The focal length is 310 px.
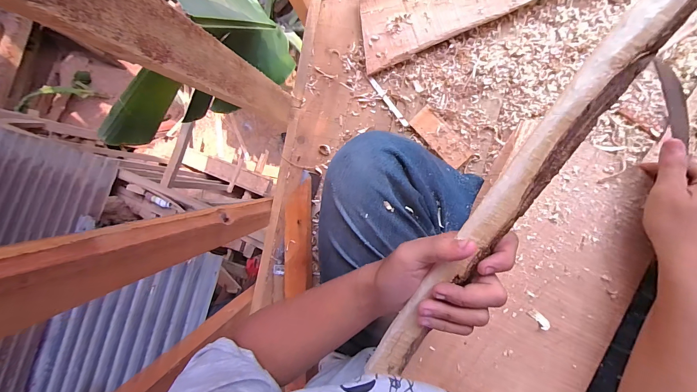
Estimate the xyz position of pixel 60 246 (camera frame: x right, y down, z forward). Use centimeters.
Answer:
(-20.9, 3.6, 23.1)

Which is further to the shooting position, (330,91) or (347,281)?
(330,91)

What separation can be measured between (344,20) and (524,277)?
496 millimetres

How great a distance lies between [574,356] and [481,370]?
10.8 cm

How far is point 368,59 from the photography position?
1.778 ft

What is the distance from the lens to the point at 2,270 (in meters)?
0.194

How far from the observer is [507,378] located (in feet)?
1.160

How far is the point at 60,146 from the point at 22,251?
221.5 cm

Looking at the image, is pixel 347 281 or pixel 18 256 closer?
pixel 18 256

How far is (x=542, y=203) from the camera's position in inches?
13.61

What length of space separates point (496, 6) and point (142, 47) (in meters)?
0.505

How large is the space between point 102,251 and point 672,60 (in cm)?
79.9

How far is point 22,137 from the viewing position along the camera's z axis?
6.375ft

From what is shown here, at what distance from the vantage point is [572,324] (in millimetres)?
353

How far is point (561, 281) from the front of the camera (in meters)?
0.350

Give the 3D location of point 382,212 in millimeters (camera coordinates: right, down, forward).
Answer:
(35, 17, 326)

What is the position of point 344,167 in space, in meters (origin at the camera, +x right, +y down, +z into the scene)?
(-0.004, -0.031, 0.329)

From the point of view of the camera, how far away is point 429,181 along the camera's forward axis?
13.31 inches

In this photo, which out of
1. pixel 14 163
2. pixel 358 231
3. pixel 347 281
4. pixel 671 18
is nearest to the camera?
pixel 671 18

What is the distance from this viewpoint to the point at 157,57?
26.0cm

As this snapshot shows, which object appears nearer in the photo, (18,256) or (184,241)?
(18,256)

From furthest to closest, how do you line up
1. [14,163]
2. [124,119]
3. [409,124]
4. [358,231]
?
[14,163]
[124,119]
[409,124]
[358,231]

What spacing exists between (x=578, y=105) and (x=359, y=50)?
1.462ft
